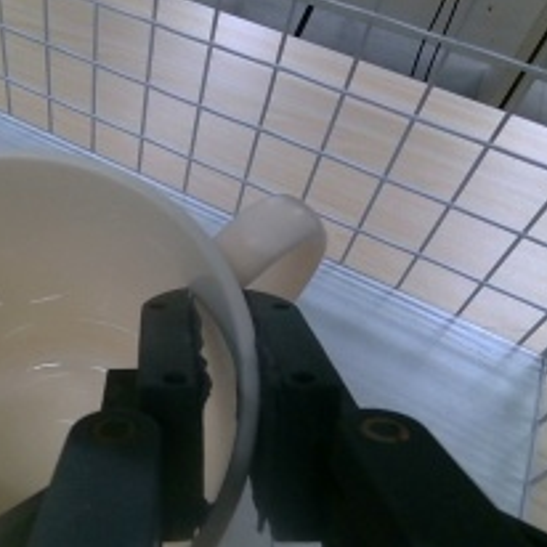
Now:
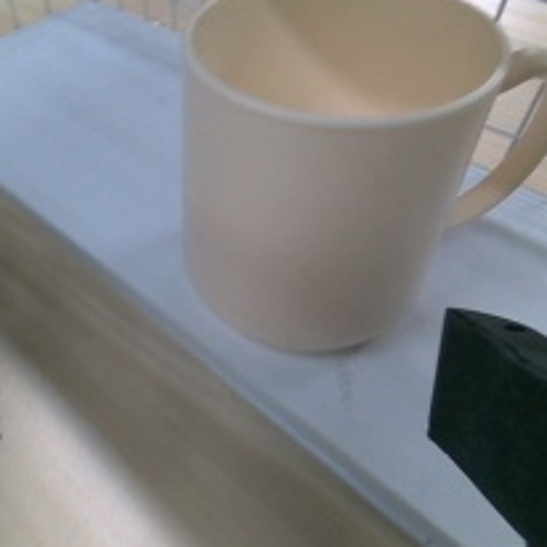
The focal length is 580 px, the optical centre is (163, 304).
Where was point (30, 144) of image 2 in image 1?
out of view
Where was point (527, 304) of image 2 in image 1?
hidden
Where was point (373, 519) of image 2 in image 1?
out of view
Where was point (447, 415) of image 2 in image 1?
on the gripper
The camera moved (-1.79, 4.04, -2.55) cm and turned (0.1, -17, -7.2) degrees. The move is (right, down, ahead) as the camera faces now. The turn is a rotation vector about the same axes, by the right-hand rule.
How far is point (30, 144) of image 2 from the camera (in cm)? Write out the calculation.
Same point in image 1: out of view, so can't triangulate
Depth: about 28.2 cm
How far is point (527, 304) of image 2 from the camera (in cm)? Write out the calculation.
Same point in image 1: hidden, so can't triangulate
Depth: about 20.5 cm
